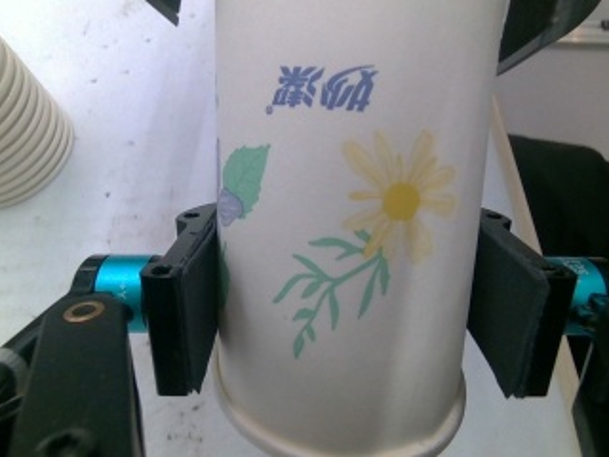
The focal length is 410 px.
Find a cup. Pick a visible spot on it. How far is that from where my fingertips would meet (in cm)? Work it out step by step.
Where the fingertips would meet: at (336, 255), depth ~ 11.4 cm
Cup: at (354, 79), depth ~ 6.4 cm
Forward = object depth - fingertip depth = 6.4 - 11.4 = -5.0 cm
Right of the fingertips ~ -0.1 cm
Down from the fingertips ~ -3.1 cm
Distance = sqrt(forward**2 + right**2 + down**2) = sqrt((-5.0)**2 + (-0.1)**2 + (-3.1)**2) = 5.9 cm
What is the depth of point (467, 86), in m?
0.068
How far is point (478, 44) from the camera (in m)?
0.066
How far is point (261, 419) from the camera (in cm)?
8.3
